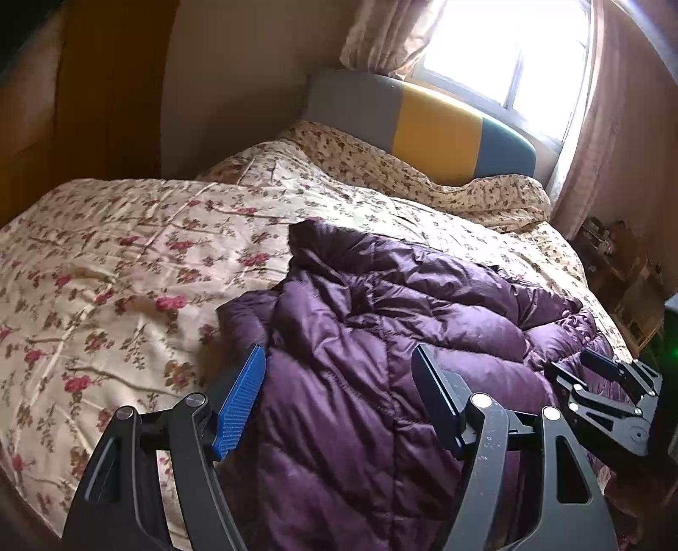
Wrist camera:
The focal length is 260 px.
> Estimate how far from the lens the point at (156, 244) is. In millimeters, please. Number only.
259
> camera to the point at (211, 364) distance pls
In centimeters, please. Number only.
17.3
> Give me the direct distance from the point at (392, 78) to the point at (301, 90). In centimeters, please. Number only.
46.6
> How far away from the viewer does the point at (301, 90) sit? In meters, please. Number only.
1.015
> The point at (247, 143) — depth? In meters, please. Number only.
1.189
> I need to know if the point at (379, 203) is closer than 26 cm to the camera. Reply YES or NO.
NO
